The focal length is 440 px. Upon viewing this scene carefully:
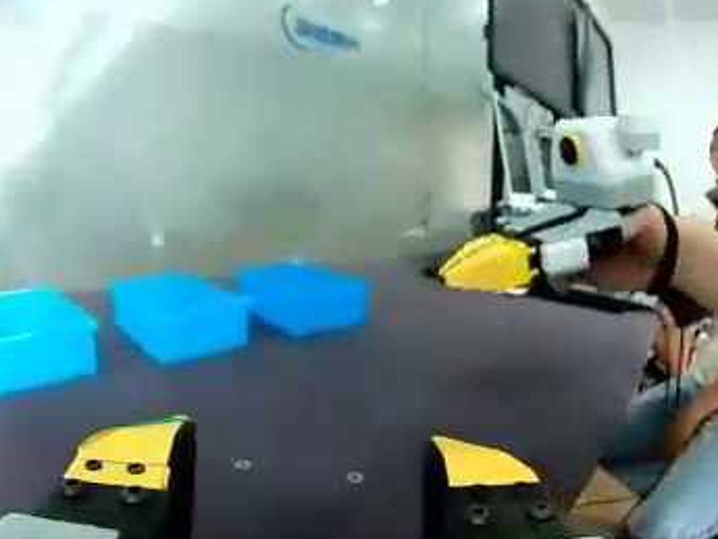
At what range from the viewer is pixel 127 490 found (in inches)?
2.71

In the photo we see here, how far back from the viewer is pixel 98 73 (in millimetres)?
578

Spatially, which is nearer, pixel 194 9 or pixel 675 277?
pixel 675 277

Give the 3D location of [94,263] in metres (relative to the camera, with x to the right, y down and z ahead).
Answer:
(-0.438, -0.006, 0.642)

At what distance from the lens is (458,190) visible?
136.1 centimetres

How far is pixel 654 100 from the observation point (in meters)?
2.645

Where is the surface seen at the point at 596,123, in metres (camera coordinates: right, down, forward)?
(0.174, -0.100, 0.273)

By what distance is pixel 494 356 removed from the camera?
1.574 ft

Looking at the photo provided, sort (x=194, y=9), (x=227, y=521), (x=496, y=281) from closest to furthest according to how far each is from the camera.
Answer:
(x=227, y=521) < (x=496, y=281) < (x=194, y=9)

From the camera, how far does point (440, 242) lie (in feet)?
4.355

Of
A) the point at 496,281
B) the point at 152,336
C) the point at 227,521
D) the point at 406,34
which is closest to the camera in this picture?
the point at 227,521

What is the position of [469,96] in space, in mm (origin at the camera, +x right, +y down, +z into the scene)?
(370, -554, 1333)

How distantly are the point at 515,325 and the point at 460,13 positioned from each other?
112.8 cm

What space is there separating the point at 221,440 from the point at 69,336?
0.172 meters

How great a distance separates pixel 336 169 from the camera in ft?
3.228

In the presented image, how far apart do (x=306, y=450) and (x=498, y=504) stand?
0.237m

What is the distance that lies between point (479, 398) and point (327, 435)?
0.148 meters

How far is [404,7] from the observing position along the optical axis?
105.9cm

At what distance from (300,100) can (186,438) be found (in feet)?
2.891

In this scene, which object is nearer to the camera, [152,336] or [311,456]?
[311,456]

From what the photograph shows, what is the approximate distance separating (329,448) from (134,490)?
9.50 inches

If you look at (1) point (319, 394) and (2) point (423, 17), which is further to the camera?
(2) point (423, 17)

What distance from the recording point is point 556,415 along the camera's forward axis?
34.3 cm
